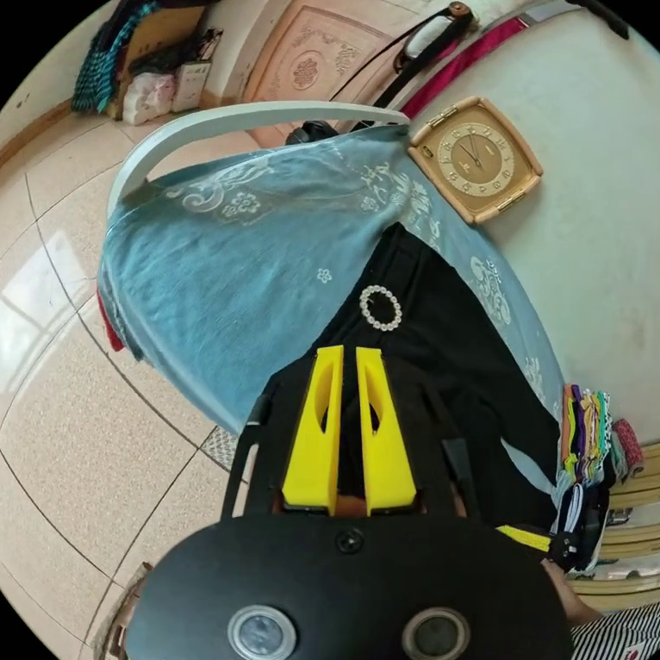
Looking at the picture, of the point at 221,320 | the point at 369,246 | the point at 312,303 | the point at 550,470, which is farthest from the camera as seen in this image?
the point at 550,470

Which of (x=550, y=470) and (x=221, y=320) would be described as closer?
(x=221, y=320)

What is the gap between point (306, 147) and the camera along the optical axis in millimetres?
481

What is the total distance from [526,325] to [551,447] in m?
0.558

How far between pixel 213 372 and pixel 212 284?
0.355ft

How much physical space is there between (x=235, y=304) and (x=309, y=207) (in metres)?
0.243

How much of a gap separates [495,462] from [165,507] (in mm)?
1018

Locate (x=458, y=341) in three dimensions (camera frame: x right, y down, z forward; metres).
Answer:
(0.273, 0.020, 0.470)

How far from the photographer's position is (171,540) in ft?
1.704

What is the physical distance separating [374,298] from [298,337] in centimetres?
14.7

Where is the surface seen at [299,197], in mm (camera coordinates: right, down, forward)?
(-58, -243, 413)

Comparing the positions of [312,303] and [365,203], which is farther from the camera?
[365,203]

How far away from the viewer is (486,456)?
0.417 metres

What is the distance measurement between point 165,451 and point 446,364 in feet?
2.869

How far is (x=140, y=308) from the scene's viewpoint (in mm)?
247

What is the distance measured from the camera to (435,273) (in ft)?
1.610

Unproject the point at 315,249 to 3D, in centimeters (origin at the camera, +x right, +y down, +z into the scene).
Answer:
(-2.4, -13.3, 39.0)

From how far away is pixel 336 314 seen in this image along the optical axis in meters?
0.361

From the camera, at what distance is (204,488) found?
65.2 centimetres

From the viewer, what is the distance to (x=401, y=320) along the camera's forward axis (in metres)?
0.398

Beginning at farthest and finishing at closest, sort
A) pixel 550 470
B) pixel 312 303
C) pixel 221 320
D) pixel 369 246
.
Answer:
pixel 550 470
pixel 369 246
pixel 312 303
pixel 221 320

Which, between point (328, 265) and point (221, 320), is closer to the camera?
point (221, 320)

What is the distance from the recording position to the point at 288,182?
41.4 cm
